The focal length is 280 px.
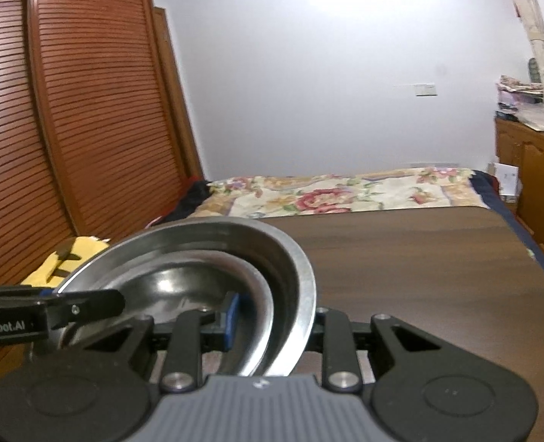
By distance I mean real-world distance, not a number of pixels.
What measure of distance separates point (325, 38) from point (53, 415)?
2267 mm

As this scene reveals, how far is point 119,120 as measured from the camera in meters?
1.032

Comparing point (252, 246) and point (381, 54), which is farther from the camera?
point (381, 54)

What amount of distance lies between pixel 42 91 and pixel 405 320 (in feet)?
3.707

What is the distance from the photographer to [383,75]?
1770 millimetres

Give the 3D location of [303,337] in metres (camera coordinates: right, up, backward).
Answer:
(0.012, -0.041, -0.094)

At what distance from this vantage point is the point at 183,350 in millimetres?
71

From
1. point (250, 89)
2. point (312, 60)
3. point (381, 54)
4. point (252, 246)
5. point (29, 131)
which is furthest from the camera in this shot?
point (250, 89)

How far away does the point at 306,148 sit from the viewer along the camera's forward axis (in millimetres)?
2195

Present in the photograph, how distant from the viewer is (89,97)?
864 mm

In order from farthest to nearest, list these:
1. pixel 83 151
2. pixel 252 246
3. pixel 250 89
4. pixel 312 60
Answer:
pixel 250 89
pixel 312 60
pixel 83 151
pixel 252 246

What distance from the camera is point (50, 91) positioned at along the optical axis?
687 millimetres

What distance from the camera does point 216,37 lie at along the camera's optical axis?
1.966 meters

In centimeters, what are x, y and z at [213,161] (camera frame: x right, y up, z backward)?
(-52.5, 53.9, -249.1)

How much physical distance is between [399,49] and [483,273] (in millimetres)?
2040

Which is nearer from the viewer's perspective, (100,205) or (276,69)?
(100,205)

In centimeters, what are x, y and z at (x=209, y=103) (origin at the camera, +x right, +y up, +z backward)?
(-52.8, 101.8, -225.4)

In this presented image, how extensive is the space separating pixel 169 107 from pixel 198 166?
1166 mm

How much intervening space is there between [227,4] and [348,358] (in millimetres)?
2541

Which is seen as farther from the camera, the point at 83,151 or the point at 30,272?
the point at 83,151

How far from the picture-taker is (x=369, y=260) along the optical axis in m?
0.321

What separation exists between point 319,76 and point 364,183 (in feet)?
3.507

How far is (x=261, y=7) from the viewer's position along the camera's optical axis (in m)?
1.762
